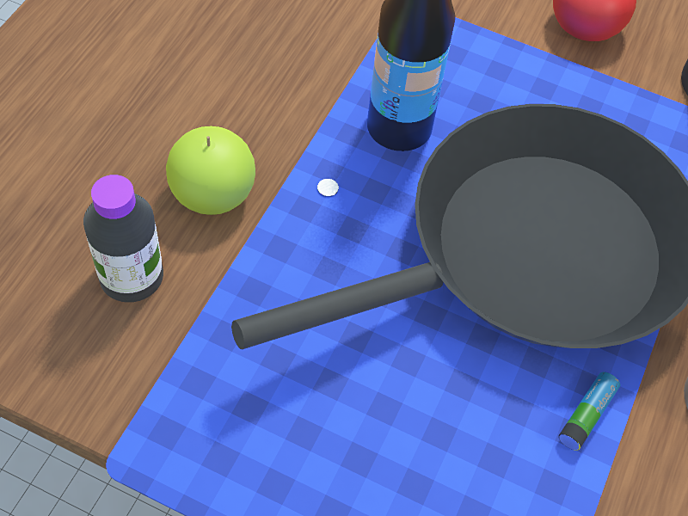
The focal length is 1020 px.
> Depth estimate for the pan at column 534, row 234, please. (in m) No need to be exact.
0.87 meters
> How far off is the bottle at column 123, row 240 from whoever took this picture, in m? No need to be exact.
0.75 meters
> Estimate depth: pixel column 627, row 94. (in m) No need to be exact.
0.97 meters
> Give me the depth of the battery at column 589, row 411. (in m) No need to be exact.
0.77 meters
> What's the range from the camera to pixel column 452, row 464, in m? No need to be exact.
0.76 meters
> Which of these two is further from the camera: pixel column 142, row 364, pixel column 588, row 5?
pixel column 588, row 5
